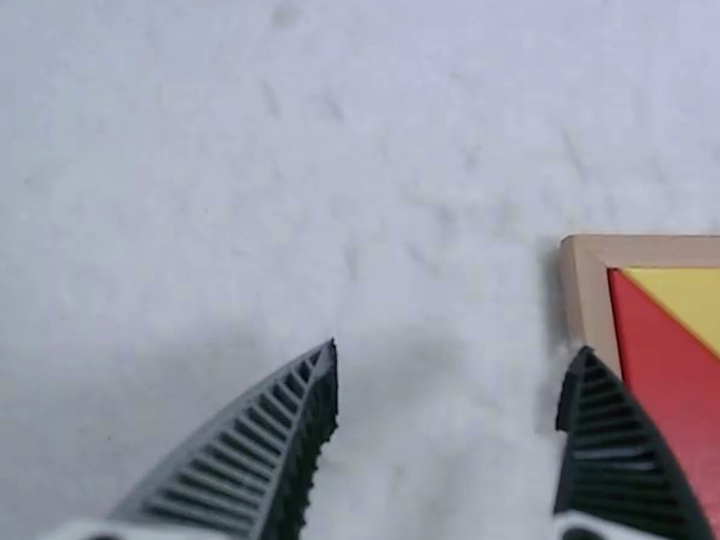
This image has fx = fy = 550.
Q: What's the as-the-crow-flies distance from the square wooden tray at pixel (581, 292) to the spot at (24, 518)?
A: 141 mm
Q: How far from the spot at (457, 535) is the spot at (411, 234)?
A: 74 mm
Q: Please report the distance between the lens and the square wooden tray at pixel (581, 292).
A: 140 mm
